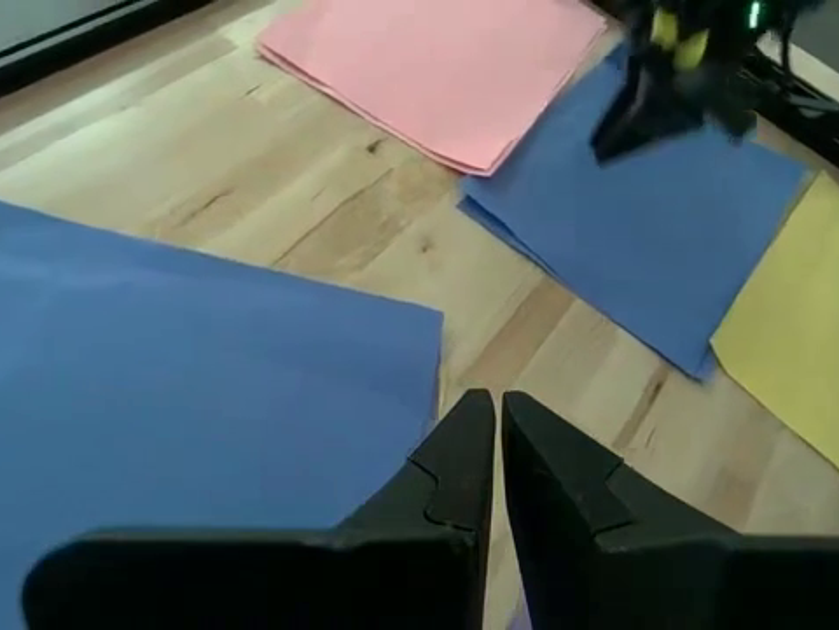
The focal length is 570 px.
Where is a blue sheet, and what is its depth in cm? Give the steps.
Pixel: (651, 228)
Edges: (534, 129), (748, 272)
Apparent size = sqrt((748 - 534)**2 + (272 - 129)**2) = 257 px
Real size ~ 22.6 cm
Distance from the camera = focal length * real size / apparent size = 570 * 22.6 / 257 = 50.1 cm
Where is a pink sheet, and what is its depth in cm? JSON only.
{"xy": [448, 69], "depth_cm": 52.5}
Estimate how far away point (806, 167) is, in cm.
58.4
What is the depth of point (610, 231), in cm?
47.5
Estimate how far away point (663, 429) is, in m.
0.40
